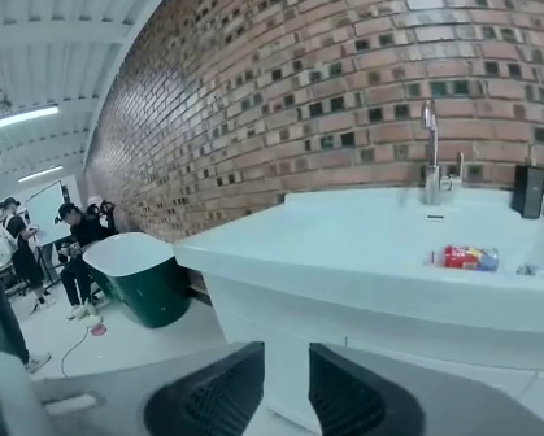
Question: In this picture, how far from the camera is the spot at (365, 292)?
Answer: Approx. 0.173 m

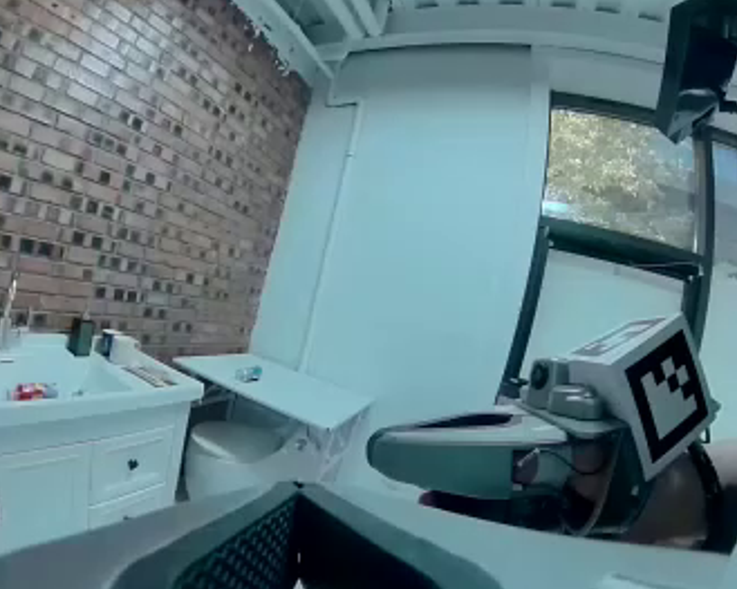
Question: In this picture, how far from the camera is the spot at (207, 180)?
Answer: Approx. 1.431 m

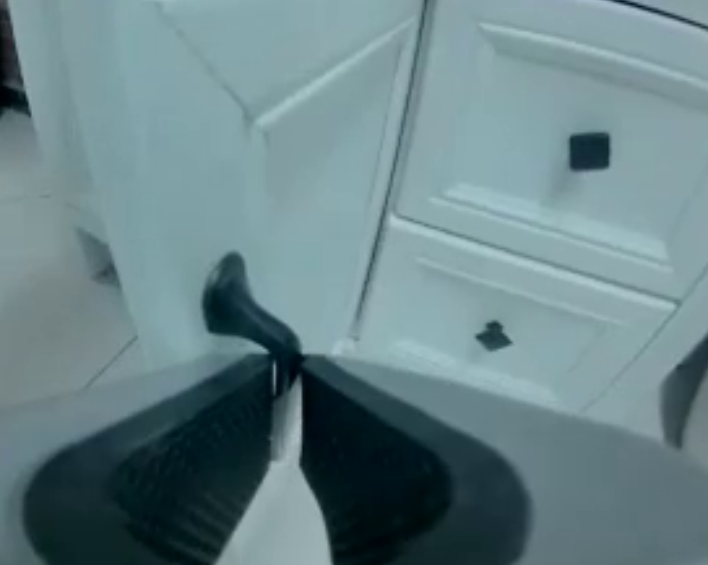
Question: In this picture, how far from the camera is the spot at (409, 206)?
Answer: Approx. 0.368 m

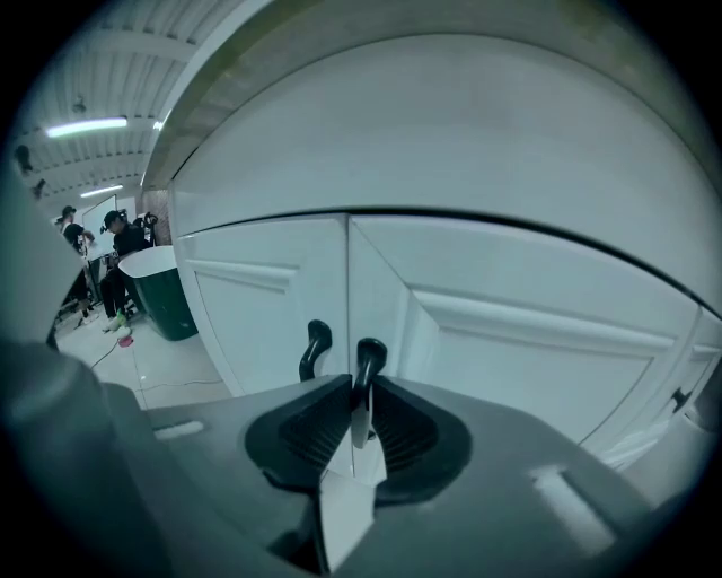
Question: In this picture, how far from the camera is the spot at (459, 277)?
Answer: Approx. 0.066 m

